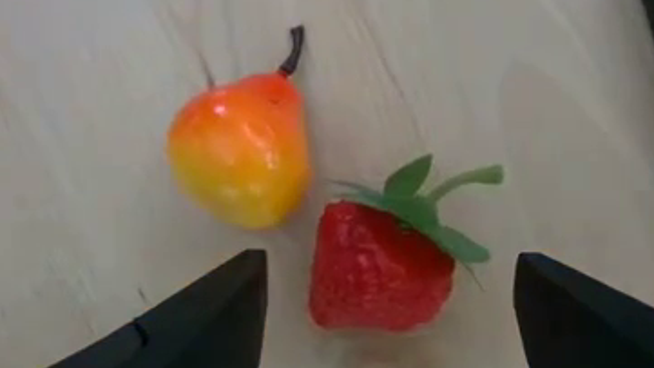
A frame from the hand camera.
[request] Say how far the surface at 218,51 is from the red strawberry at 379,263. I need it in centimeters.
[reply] That's roughly 7.0 cm.
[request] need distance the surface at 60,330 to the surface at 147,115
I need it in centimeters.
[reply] approx 5.8 cm
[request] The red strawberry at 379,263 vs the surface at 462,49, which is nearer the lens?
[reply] That would be the red strawberry at 379,263.
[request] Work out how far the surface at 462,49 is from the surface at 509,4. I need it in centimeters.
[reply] ~1.7 cm
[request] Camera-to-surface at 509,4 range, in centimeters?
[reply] The camera is 14.6 cm from the surface at 509,4.
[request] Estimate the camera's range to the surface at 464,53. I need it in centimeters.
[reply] The camera is 14.6 cm from the surface at 464,53.
